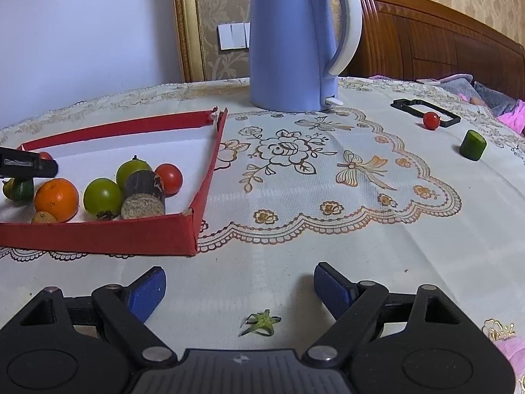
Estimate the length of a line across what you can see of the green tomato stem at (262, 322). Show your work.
Actual size ≈ 1.7 cm
Opposite edges: (243, 322), (277, 323)
Size in pixels = √((277 - 243)² + (323 - 322)²) = 34 px
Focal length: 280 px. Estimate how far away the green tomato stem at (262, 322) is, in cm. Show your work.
Depth = focal length × actual size / size in pixels = 280 × 1.7 / 34 = 14.0 cm
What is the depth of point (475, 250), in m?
0.155
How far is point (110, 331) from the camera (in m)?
0.068
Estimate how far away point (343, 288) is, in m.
0.101
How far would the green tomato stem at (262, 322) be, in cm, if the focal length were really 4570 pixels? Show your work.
Depth = focal length × actual size / size in pixels = 4570 × 1.7 / 34 = 228.5 cm
